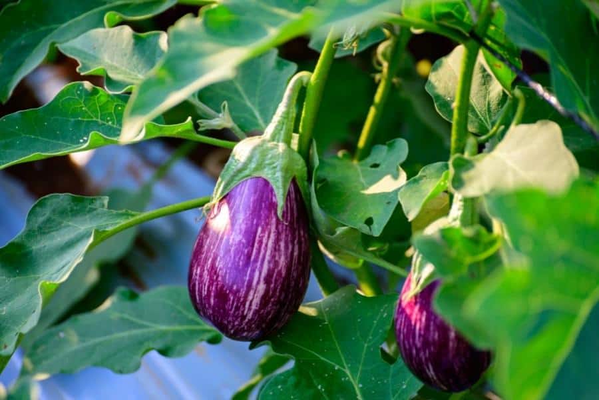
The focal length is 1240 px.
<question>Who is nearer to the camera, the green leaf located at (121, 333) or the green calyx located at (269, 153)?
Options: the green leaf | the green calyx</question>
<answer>the green calyx</answer>
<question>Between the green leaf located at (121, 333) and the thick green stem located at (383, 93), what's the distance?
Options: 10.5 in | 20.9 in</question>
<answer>10.5 in</answer>
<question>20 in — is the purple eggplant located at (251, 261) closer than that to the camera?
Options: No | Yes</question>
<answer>No</answer>
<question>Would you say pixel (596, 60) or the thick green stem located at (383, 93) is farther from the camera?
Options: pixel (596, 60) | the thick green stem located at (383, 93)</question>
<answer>the thick green stem located at (383, 93)</answer>
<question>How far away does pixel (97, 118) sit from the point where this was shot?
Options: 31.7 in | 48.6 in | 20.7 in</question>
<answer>31.7 in</answer>
